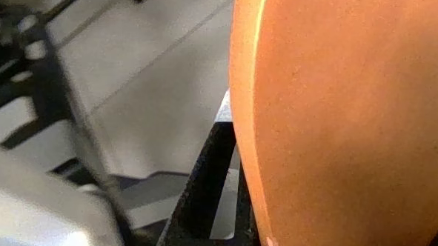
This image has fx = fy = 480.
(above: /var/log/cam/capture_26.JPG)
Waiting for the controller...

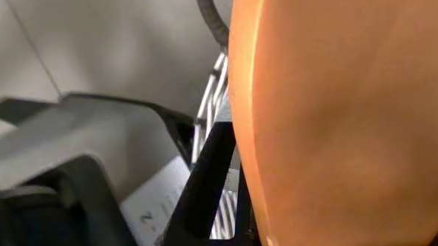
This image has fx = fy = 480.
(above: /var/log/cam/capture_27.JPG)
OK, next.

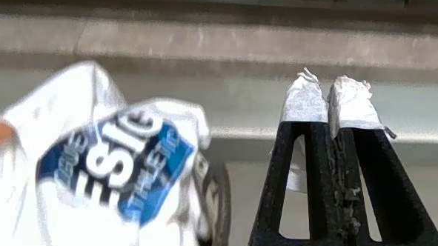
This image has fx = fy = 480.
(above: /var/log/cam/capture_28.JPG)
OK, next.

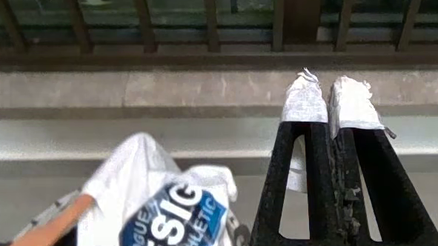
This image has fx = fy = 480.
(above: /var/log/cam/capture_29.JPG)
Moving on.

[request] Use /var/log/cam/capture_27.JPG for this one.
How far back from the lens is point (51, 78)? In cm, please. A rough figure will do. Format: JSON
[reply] {"estimate_cm": 99}
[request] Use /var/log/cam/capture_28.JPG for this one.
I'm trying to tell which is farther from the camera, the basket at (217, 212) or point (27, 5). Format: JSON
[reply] {"estimate": "point (27, 5)"}
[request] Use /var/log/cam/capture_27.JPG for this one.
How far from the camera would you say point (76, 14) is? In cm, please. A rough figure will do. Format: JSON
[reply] {"estimate_cm": 97}
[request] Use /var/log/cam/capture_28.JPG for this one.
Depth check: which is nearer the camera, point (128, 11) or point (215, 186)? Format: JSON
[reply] {"estimate": "point (215, 186)"}
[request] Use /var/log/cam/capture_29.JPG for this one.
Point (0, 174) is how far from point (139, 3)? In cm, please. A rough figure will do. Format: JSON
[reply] {"estimate_cm": 58}
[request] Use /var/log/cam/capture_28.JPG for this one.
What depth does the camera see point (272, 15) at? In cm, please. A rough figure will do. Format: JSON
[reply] {"estimate_cm": 82}
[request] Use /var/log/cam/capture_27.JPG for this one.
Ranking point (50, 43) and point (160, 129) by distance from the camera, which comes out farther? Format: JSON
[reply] {"estimate": "point (50, 43)"}
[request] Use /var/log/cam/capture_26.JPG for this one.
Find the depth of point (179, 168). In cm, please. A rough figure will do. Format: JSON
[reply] {"estimate_cm": 105}
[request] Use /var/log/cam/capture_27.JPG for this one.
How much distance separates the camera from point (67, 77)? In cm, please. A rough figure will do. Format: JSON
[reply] {"estimate_cm": 97}
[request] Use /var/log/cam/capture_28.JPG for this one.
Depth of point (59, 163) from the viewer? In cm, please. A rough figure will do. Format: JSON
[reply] {"estimate_cm": 46}
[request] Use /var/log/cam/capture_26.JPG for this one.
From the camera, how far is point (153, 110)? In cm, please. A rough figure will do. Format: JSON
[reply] {"estimate_cm": 114}
